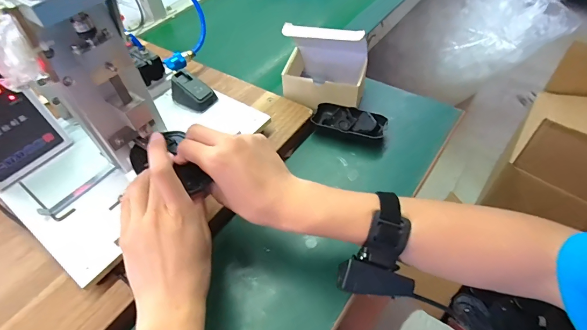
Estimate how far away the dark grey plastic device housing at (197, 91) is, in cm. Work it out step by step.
Opposite edges: (172, 75), (214, 104)
Physical span ≈ 7.6 cm
Apparent span = sqrt((214 - 172)^2 + (104 - 75)^2) = 51 px
Focal length ≈ 340 px
Depth = focal length * physical span / apparent span = 340 * 7.6 / 51 = 50.7 cm
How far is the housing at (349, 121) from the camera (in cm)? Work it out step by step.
Opposite edges: (316, 112), (386, 129)
Physical span ≈ 10.9 cm
Apparent span = sqrt((386 - 316)^2 + (129 - 112)^2) = 72 px
Depth = focal length * physical span / apparent span = 340 * 10.9 / 72 = 51.5 cm
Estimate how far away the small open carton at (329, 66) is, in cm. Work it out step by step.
Opposite edges: (315, 27), (315, 110)
Physical span ≈ 12.9 cm
Apparent span = 110 - 27 = 83 px
Depth = focal length * physical span / apparent span = 340 * 12.9 / 83 = 52.8 cm
